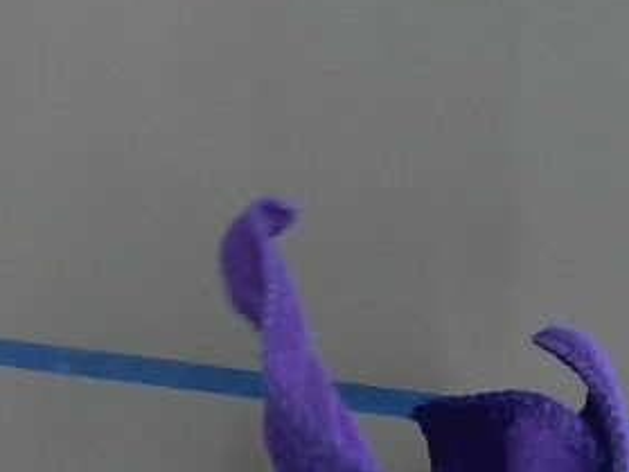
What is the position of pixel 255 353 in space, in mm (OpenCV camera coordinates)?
(-22, 42, 389)

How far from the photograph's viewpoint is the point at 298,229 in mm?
392

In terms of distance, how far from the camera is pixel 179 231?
0.395 m

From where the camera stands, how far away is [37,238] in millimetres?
399

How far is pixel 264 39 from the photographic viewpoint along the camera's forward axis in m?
0.397

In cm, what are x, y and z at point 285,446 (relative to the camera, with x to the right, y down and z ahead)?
(-0.7, 5.1, 26.2)

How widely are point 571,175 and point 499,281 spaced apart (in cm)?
4.7

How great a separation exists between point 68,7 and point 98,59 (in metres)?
0.025

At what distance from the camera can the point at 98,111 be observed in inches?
15.75

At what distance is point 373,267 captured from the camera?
389 millimetres

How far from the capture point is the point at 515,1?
0.392 metres

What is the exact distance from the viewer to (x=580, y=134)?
15.25 inches

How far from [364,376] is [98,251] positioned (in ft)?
0.360

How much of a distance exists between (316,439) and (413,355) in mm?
142

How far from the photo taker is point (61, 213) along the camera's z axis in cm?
39.9

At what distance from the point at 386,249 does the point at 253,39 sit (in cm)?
9.5

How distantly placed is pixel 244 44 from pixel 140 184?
0.067 m

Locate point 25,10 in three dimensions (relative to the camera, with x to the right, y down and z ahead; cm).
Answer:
(-11.5, -8.9, 40.5)
